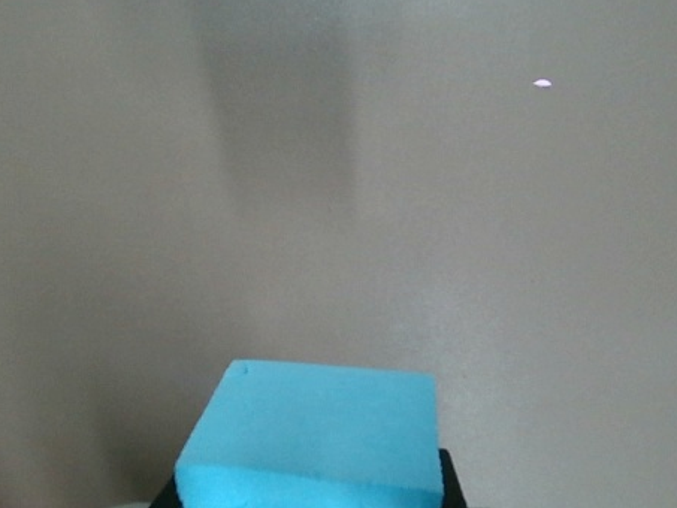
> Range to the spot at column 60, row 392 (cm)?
Roughly 37 cm from the viewpoint.
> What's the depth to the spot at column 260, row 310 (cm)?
It's about 35 cm away.
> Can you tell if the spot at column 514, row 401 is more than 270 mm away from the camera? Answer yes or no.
Yes.
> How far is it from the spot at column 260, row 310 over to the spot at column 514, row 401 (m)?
Just about 0.17 m.
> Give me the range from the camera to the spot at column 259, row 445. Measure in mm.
It's 129 mm away.
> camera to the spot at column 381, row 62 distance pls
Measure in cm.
31 cm, roughly.
